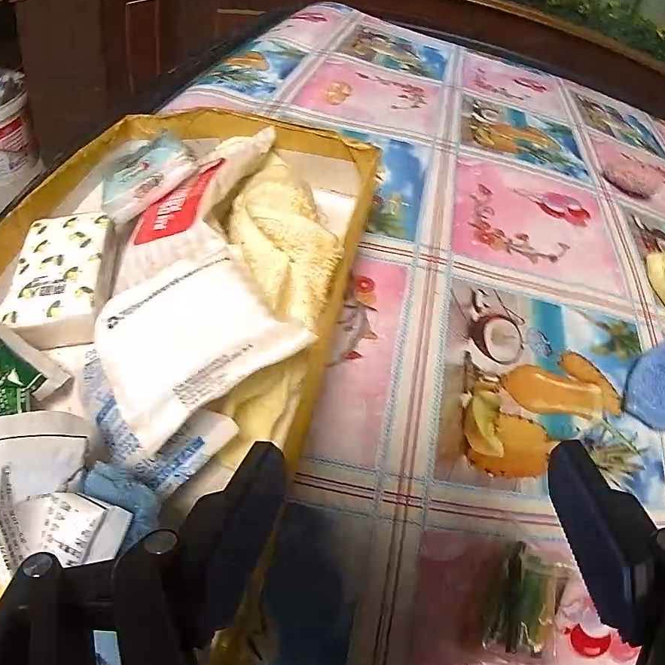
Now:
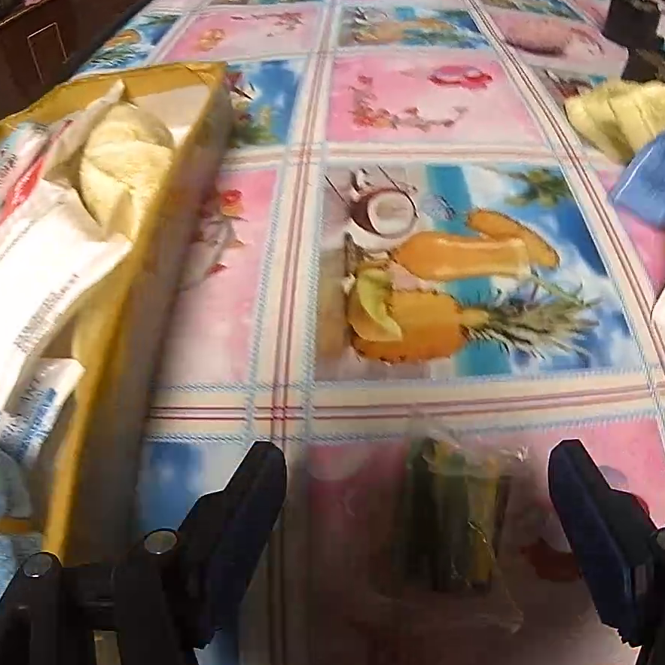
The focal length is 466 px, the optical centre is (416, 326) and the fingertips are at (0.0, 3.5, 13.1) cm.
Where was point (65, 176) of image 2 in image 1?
[216, 219]
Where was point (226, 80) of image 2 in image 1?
[378, 170]
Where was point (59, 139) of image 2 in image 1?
[213, 177]
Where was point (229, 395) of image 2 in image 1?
[361, 476]
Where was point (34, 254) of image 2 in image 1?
[197, 302]
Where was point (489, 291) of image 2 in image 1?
[570, 428]
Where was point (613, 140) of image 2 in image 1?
out of view
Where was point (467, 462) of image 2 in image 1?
[541, 562]
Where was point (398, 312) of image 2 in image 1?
[502, 433]
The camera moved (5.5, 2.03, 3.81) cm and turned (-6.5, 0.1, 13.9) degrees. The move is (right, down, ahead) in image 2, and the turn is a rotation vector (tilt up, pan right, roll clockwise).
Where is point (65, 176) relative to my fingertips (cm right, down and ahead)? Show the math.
Match in image 1: (216, 219)
Lens distortion: too large to triangulate
Estimated depth ~ 16.1 cm
Right of the camera ~ -16.2 cm
Down from the camera ~ -6.9 cm
From the fingertips = (right, down, depth) - fingertips = (-16.2, -6.9, 16.1) - (0.0, 3.5, 13.1) = (-16.2, -10.4, 3.0) cm
Would closing now pinch that exact spot? no
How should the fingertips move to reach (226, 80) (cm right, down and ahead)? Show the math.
Match in image 1: (378, 170)
Lens distortion: too large to triangulate
Estimated depth ~ 21.1 cm
Right of the camera ~ -10.3 cm
Down from the camera ~ -13.3 cm
From the fingertips = (right, down, depth) - fingertips = (-10.3, -13.3, 21.1) - (0.0, 3.5, 13.1) = (-10.3, -16.8, 8.0) cm
Would closing now pinch that exact spot? no
